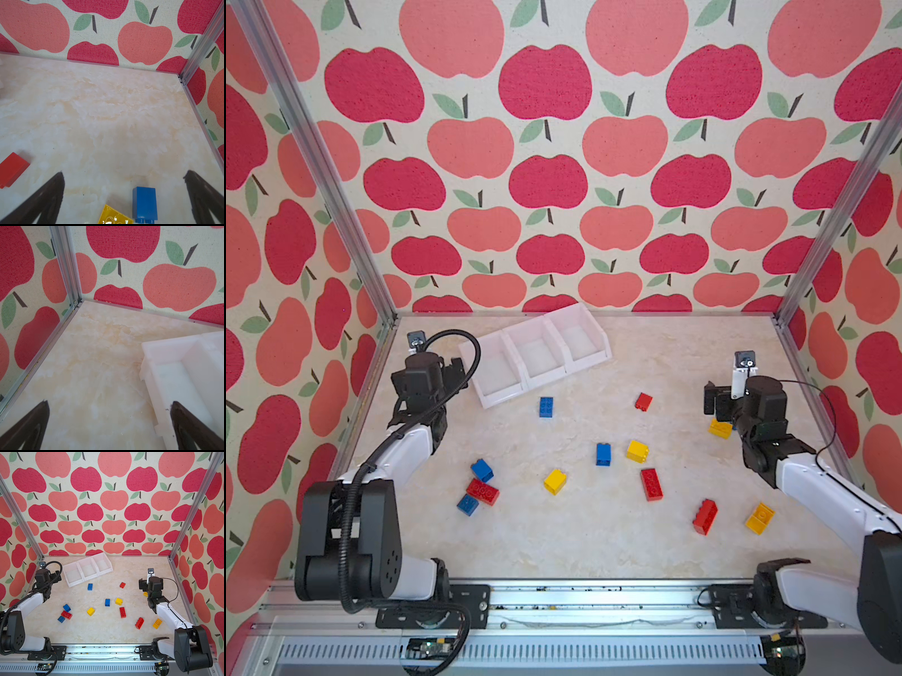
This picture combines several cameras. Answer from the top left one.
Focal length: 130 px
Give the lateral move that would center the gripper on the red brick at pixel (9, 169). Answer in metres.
0.185 to the left

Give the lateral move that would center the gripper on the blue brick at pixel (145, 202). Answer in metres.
0.033 to the right

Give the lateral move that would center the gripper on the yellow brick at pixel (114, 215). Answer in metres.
0.014 to the left

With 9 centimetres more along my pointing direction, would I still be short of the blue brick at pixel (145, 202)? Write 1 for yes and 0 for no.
0

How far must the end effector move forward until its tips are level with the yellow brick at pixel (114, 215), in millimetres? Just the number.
38

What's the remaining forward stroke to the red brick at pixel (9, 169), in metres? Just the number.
0.078

